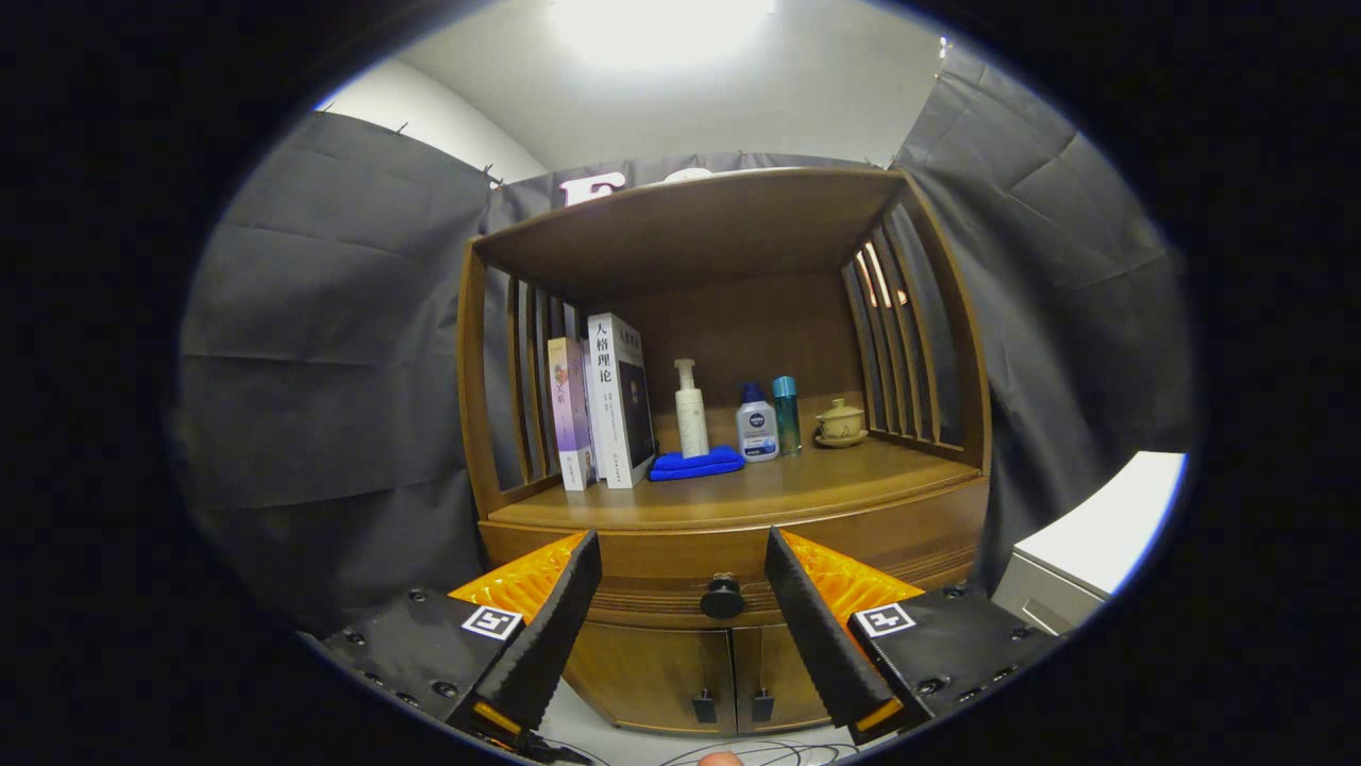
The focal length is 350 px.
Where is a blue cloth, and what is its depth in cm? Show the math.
Pixel: (673, 466)
Opposite edges: (651, 470), (740, 456)
Size in the image = √((740 - 651)² + (470 - 456)²) = 90 px
True size ≈ 12.7 cm
Distance = focal length × true size / size in the image = 350 × 12.7 / 90 = 49.4 cm
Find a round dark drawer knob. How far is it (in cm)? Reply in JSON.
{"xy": [720, 602], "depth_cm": 22.9}
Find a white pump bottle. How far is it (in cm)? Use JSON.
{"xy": [692, 427], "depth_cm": 53.7}
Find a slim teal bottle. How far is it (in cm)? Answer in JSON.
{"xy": [787, 402], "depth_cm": 52.9}
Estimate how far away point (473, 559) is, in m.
0.69
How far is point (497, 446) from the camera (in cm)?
83.5
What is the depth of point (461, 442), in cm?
80.3
